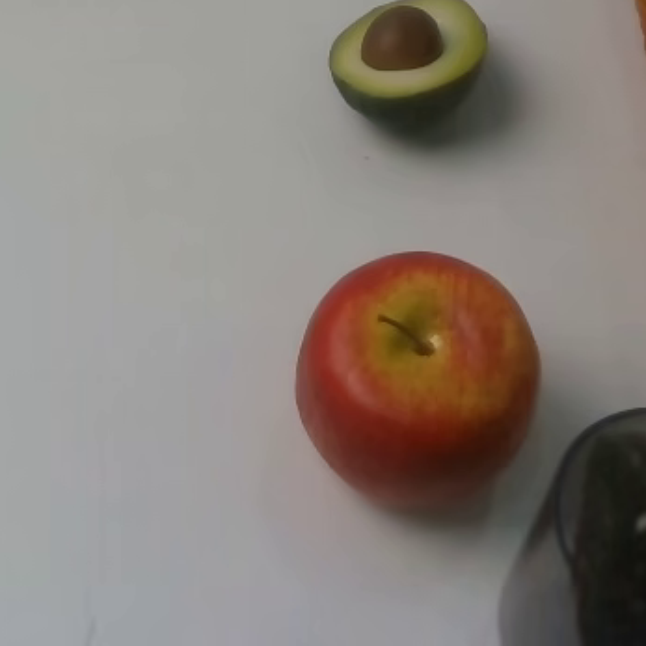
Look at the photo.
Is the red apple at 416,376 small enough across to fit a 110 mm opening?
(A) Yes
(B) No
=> A
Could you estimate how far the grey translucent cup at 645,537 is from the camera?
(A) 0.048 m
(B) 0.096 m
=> B
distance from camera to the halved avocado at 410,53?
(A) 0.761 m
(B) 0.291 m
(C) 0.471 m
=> C
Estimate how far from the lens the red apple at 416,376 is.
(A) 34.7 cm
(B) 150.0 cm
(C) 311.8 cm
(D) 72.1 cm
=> A
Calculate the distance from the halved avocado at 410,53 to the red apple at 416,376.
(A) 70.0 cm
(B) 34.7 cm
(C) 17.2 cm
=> C
